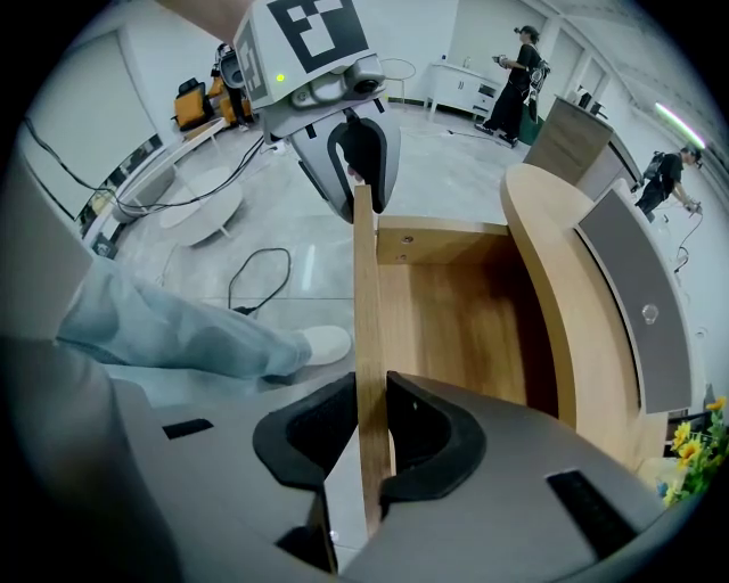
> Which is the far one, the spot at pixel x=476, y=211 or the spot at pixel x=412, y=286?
the spot at pixel x=476, y=211
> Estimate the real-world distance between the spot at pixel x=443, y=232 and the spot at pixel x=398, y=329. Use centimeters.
11 cm
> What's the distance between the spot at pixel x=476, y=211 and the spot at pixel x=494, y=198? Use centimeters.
26 cm
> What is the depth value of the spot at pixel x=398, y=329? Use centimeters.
17 cm
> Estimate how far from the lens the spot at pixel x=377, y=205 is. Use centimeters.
17 cm
